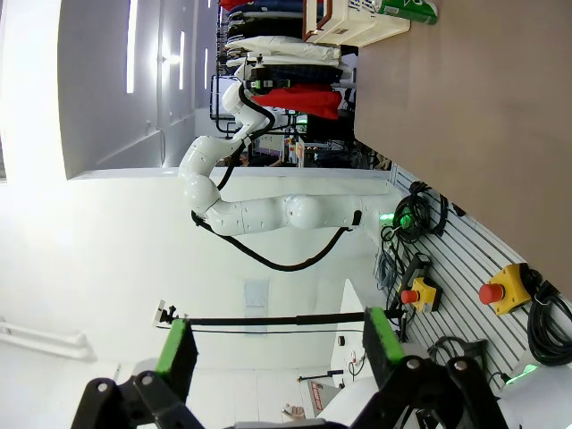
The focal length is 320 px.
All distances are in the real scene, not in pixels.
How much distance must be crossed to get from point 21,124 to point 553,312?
8.829ft

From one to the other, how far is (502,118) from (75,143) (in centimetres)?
238.0

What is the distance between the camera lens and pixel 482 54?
414 mm

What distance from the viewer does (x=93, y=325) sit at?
2.199m

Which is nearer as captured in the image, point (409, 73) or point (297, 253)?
point (409, 73)

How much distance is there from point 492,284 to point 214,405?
228.8 cm

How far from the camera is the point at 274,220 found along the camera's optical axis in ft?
3.263

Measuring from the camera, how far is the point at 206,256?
6.594ft

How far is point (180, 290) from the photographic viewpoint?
2095 mm

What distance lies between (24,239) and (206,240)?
1500mm

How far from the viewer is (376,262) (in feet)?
4.151

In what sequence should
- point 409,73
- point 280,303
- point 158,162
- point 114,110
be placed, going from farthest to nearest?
point 158,162
point 114,110
point 280,303
point 409,73

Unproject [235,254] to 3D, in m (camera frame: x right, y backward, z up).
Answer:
(-0.326, -2.023, -0.209)

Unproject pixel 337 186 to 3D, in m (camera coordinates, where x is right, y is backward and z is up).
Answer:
(0.310, -1.941, 0.215)

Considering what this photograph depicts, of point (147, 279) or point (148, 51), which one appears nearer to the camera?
point (147, 279)

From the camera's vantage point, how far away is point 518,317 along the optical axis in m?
0.497

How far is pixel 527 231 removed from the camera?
14.10 inches

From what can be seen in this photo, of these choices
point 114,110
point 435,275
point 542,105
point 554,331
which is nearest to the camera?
point 542,105

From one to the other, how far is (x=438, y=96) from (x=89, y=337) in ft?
9.453

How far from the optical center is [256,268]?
2070 millimetres

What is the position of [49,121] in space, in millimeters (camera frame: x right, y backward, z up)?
(-1547, -1621, 650)

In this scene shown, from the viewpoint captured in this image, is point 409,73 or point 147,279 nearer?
point 409,73

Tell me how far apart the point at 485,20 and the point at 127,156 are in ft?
10.282
